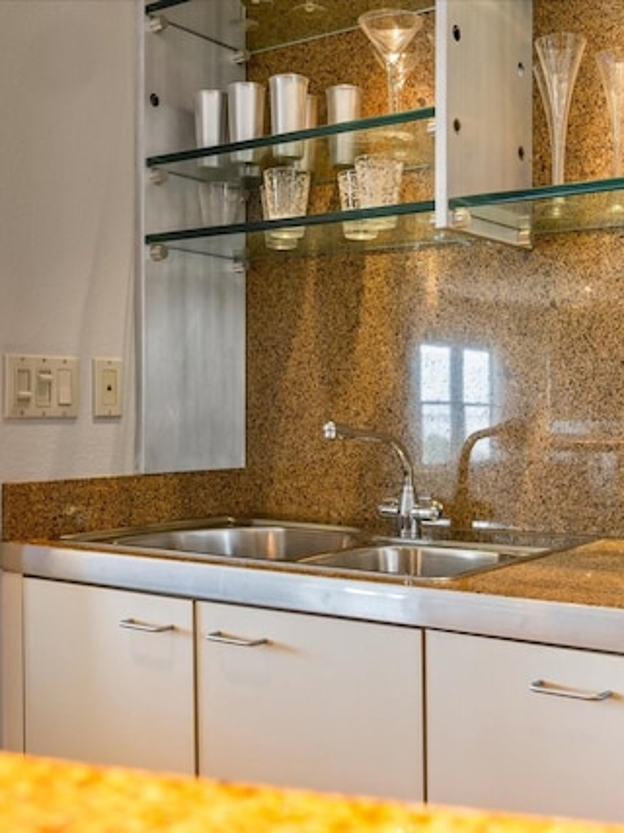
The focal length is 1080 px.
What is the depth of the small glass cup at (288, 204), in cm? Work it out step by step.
Opposite edges: (287, 166), (280, 250)
Real size ≈ 17.4 cm
Size in pixels = √((287 - 280)² + (250 - 166)²) = 84 px
Depth = focal length · real size / size in pixels = 1080 · 17.4 / 84 = 223.7 cm
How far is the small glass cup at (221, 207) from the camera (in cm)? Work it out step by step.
Opposite edges: (198, 205), (245, 205)
Real size ≈ 10.5 cm
Size in pixels = 245 - 198 = 47 px
Depth = focal length · real size / size in pixels = 1080 · 10.5 / 47 = 241.3 cm
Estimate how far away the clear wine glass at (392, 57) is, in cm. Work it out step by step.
Opposite edges: (417, 11), (389, 112)
Real size ≈ 20.7 cm
Size in pixels = √((417 - 389)² + (112 - 11)²) = 105 px
Depth = focal length · real size / size in pixels = 1080 · 20.7 / 105 = 212.9 cm
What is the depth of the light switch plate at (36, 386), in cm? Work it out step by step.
Opposite edges: (3, 387), (78, 387)
Real size ≈ 14.5 cm
Size in pixels = 78 - 3 = 75 px
Depth = focal length · real size / size in pixels = 1080 · 14.5 / 75 = 208.8 cm
